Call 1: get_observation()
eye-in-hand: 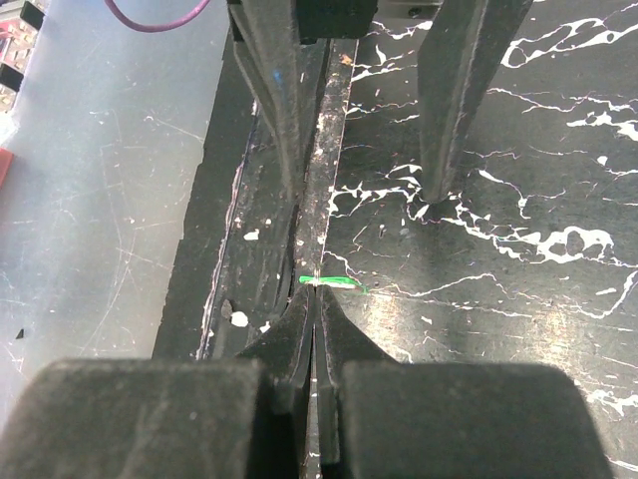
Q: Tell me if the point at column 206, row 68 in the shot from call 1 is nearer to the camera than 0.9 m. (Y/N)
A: Y
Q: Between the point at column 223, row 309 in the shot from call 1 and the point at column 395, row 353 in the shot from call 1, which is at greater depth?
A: point at column 223, row 309 in the shot from call 1
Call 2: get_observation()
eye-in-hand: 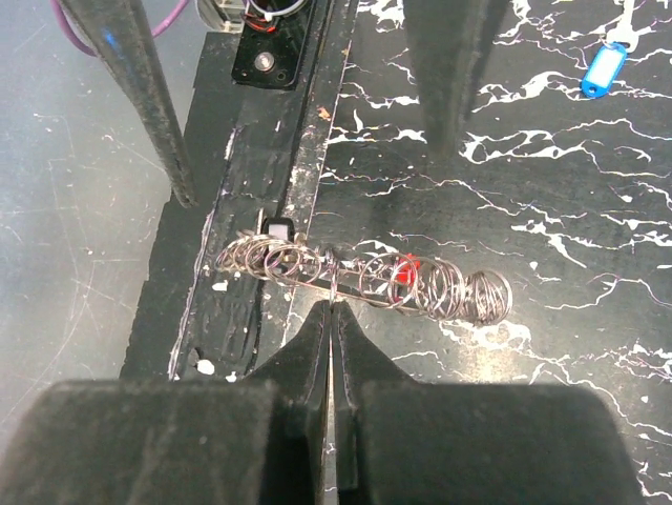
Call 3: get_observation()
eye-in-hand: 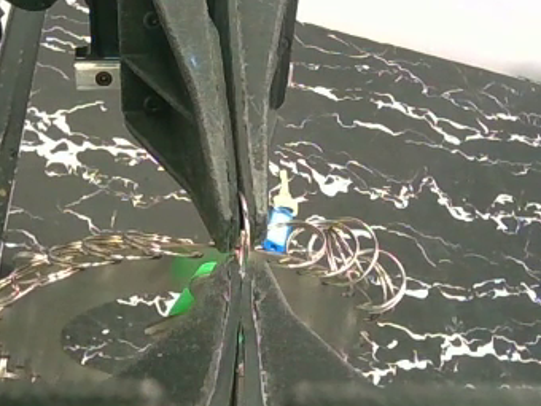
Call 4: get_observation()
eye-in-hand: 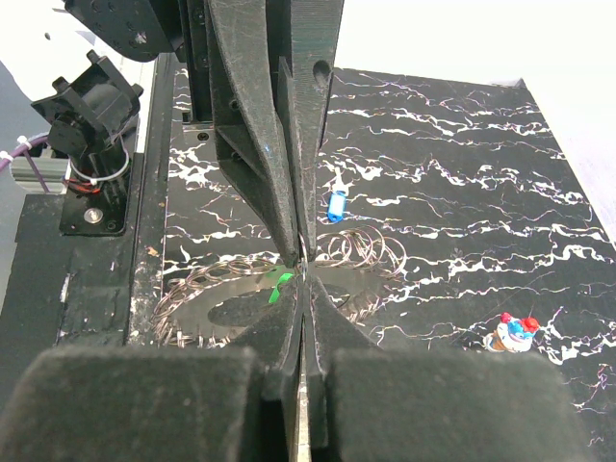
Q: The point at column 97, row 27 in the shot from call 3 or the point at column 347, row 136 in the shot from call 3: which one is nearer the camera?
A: point at column 97, row 27 in the shot from call 3
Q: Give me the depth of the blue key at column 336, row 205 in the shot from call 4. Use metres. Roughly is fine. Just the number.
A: 0.52
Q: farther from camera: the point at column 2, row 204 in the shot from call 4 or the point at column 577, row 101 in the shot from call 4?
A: point at column 577, row 101 in the shot from call 4
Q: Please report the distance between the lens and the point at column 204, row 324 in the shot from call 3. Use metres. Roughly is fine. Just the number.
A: 0.10
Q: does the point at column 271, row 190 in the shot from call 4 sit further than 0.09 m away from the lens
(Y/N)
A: Y
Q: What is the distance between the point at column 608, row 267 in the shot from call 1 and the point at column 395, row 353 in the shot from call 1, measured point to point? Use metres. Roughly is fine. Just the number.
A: 0.15
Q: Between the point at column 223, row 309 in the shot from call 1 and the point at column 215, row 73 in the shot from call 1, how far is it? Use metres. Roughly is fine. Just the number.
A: 0.26
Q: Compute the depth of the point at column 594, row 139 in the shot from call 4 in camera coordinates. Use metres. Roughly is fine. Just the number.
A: 0.66
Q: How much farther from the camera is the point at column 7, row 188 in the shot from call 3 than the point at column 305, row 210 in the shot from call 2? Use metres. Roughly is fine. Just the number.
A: 0.10
